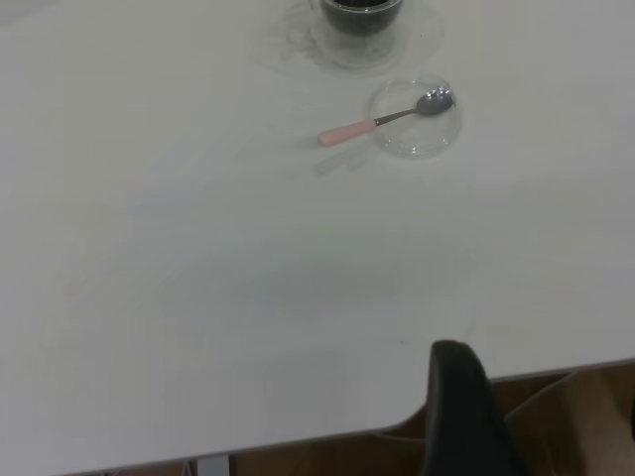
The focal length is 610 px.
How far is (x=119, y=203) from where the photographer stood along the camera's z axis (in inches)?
20.84

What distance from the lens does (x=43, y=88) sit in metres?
0.585

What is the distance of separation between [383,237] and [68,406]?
27.6 cm

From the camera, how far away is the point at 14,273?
50.2cm

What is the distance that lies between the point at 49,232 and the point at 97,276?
62mm

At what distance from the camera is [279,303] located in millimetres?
486

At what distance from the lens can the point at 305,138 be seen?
0.555 metres

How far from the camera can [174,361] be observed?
468 millimetres

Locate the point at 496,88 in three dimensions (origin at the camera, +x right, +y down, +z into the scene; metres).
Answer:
(0.161, -0.147, 0.574)

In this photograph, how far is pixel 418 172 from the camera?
0.537 metres

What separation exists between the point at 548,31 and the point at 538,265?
255 mm

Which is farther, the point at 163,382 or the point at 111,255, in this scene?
the point at 111,255

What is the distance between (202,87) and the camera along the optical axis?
0.583 meters

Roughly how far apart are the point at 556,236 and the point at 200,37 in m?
0.388

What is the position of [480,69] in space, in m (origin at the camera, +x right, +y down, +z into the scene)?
(0.149, -0.168, 0.584)

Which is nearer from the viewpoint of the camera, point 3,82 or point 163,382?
point 163,382

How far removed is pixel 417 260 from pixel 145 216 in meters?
0.234

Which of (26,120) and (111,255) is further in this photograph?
(26,120)

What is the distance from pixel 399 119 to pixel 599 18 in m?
0.235

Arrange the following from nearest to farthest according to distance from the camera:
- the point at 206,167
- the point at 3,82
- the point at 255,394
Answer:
the point at 255,394 < the point at 206,167 < the point at 3,82

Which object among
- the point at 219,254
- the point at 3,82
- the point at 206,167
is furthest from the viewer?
the point at 3,82

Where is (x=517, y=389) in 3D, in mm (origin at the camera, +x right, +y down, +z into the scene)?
(432, 323, 1369)

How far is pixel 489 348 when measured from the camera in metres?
0.466
